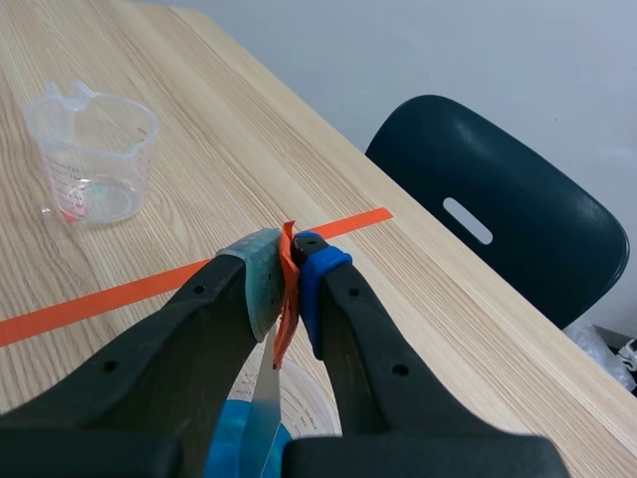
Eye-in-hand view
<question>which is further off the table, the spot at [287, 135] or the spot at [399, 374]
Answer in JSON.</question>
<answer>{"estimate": "spot at [399, 374]"}</answer>
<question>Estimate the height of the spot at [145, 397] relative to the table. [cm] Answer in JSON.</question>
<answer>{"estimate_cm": 20.5}</answer>
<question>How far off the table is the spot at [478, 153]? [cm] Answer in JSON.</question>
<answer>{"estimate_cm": 4.1}</answer>
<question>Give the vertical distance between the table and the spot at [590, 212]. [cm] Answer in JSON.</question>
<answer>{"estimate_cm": 6.5}</answer>
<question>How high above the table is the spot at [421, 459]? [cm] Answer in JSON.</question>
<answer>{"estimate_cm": 23.2}</answer>
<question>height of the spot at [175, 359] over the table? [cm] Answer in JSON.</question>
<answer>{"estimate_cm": 20.1}</answer>
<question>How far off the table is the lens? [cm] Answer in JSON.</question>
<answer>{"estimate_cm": 27.3}</answer>
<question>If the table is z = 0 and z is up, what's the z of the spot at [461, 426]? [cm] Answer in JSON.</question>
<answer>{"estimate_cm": 22.5}</answer>
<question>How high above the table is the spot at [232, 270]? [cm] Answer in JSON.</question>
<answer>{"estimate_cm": 19.8}</answer>
